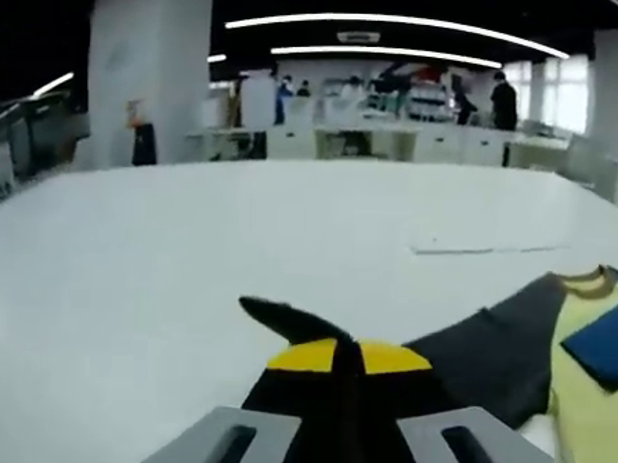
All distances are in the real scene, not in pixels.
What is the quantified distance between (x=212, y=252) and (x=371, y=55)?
20.627ft

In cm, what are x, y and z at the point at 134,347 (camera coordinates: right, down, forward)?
(-17.7, 11.6, 23.9)

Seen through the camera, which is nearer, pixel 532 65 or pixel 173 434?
pixel 173 434

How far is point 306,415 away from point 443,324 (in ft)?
0.794

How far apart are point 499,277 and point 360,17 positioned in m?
5.089

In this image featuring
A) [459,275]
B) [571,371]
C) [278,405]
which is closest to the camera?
[278,405]

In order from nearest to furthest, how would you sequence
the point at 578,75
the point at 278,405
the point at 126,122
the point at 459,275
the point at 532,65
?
1. the point at 278,405
2. the point at 459,275
3. the point at 126,122
4. the point at 578,75
5. the point at 532,65

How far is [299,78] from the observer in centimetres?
555.9

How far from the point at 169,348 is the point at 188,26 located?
3.184 m

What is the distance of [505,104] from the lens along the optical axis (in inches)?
140.48

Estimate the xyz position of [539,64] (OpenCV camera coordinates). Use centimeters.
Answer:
(444.1, -327.9, 370.4)

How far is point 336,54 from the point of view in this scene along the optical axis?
5.342 metres

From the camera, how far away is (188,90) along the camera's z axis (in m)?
2.536

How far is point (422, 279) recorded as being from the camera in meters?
0.333

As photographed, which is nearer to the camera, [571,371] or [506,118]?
[571,371]

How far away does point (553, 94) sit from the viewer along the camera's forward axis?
3.493 metres

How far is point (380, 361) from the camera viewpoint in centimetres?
9.0

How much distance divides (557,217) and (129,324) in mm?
773

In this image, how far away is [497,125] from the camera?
3.733m

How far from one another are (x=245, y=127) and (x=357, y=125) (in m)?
0.901

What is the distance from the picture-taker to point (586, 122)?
9.089 ft

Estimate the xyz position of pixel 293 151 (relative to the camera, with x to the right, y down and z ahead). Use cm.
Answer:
(-12.5, -61.6, 221.2)

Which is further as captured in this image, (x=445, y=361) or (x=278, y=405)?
(x=445, y=361)
